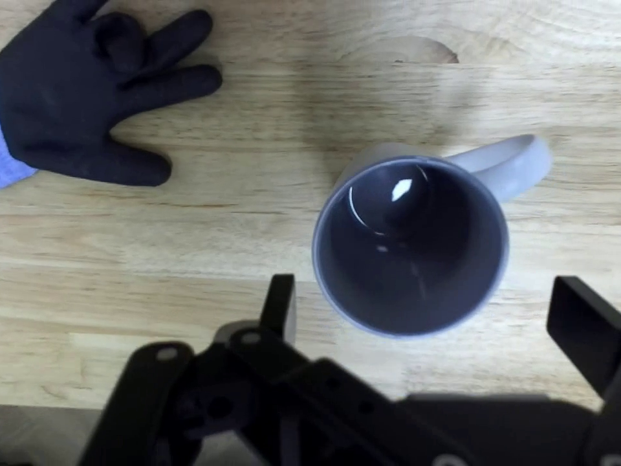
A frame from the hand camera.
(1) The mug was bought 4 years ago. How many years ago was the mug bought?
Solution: The mug was bought 4 years ago.
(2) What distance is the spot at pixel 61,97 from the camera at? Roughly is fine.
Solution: 31 cm
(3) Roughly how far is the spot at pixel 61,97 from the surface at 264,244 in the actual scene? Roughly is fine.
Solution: 16 cm
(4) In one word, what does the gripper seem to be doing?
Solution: Grasping
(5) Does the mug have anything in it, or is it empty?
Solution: The mug looks empty.
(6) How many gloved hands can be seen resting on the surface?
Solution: Just one
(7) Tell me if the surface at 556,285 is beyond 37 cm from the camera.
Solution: Nope
